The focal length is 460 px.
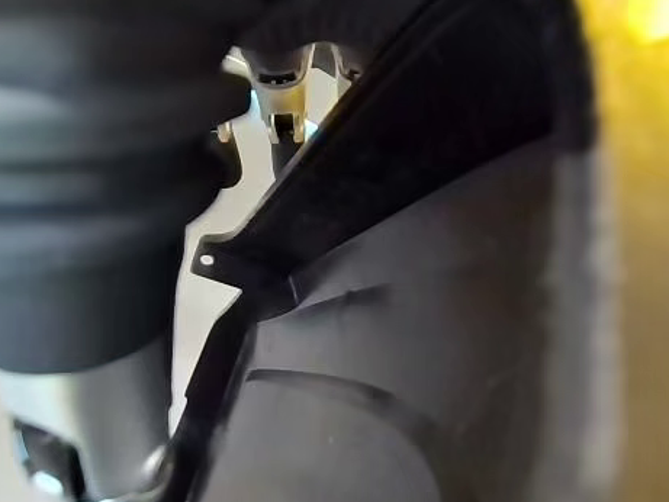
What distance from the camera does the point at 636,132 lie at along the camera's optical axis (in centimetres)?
10.0

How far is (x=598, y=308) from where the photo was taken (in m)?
0.078

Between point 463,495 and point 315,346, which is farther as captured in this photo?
point 315,346

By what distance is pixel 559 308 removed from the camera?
0.081m

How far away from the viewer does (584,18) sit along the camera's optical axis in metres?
0.071

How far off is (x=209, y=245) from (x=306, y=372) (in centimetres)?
7.4

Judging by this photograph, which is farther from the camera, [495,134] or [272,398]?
[272,398]

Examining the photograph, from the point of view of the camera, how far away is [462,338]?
11.2 centimetres

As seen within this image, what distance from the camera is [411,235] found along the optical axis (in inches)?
5.67

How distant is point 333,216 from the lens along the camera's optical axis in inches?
6.46

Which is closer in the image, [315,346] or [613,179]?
[613,179]

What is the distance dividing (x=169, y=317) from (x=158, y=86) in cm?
4.3

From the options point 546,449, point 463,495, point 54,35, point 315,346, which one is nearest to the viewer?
point 54,35

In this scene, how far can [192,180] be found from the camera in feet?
0.223

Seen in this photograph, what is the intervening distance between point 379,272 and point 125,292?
95 mm

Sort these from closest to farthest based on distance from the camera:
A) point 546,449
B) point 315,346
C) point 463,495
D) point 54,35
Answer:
1. point 54,35
2. point 546,449
3. point 463,495
4. point 315,346

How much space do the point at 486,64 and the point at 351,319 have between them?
0.094 metres

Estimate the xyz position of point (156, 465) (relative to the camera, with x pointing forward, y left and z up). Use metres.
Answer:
(0.101, 0.040, -0.047)

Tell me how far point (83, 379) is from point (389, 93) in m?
0.087

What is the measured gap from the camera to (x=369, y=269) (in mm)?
159

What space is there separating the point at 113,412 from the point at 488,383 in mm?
76

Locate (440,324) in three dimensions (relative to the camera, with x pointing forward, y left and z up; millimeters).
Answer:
(120, -28, -19)

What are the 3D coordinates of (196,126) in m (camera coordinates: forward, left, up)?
(0.063, 0.019, 0.017)
